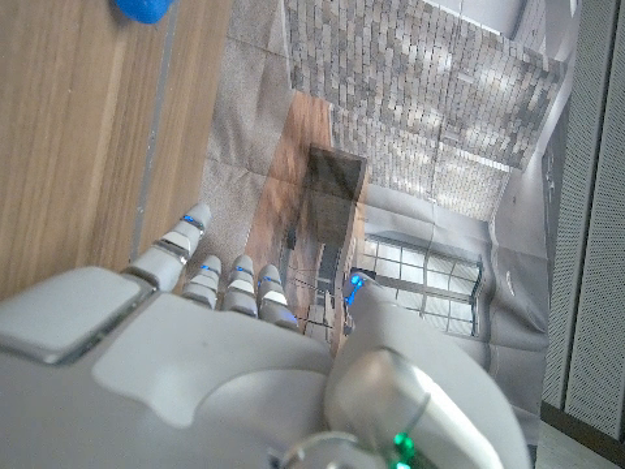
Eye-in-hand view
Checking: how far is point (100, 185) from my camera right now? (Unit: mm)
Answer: 180 mm
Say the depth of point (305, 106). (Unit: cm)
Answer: 58 cm
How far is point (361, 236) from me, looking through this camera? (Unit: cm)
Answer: 60 cm
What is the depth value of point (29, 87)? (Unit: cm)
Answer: 11 cm
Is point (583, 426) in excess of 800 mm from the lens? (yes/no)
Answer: yes
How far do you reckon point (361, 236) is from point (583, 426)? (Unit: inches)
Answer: 53 in
